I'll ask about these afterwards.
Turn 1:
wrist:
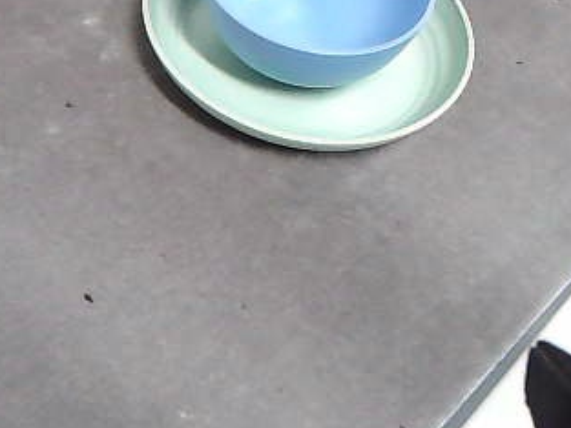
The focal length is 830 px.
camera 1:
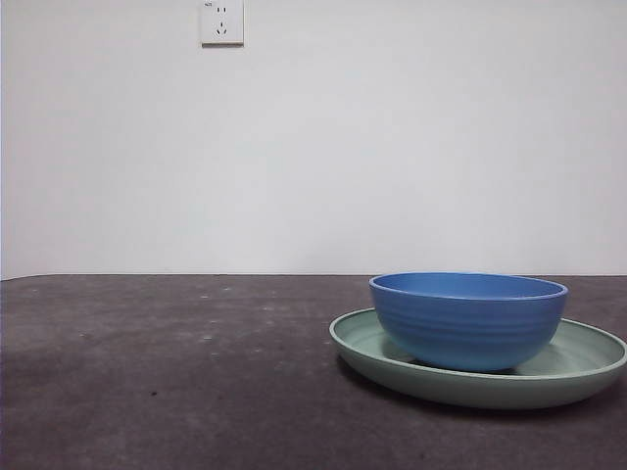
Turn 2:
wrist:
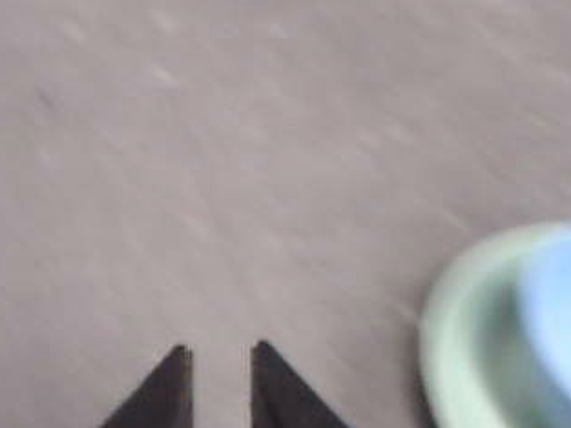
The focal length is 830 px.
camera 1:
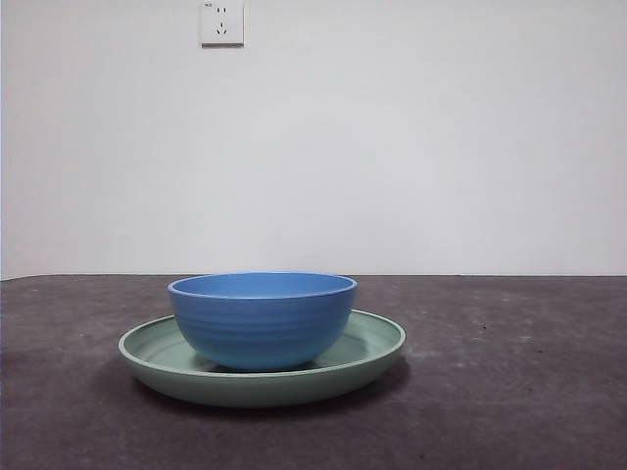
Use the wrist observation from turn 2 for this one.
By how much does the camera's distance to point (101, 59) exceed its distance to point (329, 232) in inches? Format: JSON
{"value_in": 4.3}
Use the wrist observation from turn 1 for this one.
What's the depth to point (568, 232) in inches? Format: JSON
{"value_in": 18.2}
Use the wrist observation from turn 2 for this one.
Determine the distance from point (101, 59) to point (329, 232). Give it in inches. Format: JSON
{"value_in": 8.4}
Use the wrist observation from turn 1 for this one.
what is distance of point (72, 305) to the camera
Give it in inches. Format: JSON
{"value_in": 15.1}
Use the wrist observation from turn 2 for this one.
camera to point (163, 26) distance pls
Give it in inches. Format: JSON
{"value_in": 22.8}
